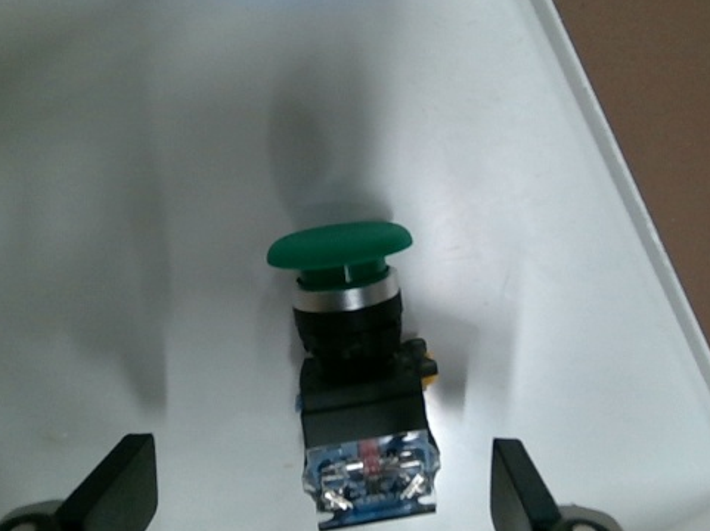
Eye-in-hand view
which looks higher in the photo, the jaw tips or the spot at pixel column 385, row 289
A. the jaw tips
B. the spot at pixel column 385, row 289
B

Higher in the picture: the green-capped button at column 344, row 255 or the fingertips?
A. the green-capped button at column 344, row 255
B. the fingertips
A

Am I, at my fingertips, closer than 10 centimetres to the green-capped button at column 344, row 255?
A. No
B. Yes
B

